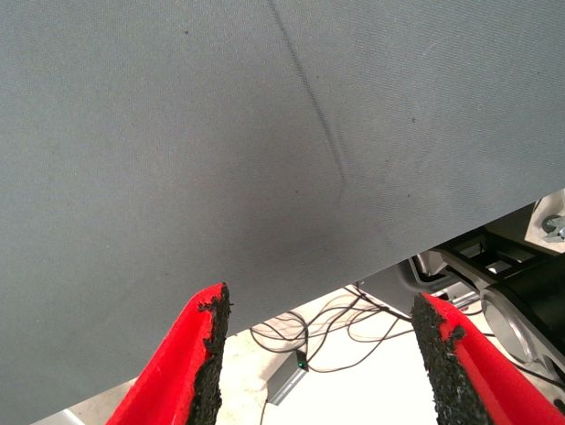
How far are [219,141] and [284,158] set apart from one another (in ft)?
0.121

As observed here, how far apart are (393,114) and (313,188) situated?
0.061 meters

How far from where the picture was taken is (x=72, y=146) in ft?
0.613

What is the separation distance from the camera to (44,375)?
23.7 cm

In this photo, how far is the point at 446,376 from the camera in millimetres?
78

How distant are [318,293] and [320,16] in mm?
162

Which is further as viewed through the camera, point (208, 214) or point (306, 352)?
point (306, 352)

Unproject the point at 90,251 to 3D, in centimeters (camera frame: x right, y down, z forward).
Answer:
(-11.2, 2.3, 20.9)

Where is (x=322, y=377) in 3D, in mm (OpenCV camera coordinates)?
(152, 629, 1340)

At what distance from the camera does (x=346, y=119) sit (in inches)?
7.73

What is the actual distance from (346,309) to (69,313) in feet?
3.628

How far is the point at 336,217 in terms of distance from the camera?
217mm

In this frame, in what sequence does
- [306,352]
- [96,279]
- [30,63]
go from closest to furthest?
[30,63] → [96,279] → [306,352]

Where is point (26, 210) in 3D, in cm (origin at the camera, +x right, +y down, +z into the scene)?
(-14.2, -0.1, 19.7)

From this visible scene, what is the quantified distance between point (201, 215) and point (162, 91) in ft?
0.230

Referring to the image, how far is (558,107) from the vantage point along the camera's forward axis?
206 millimetres

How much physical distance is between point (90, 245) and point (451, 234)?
0.223 metres

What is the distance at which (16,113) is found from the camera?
0.179 m

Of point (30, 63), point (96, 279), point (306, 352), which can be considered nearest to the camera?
point (30, 63)

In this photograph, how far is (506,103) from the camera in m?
0.202

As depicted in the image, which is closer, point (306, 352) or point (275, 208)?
point (275, 208)

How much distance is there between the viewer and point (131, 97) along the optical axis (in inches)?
7.14

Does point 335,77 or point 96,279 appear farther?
point 96,279
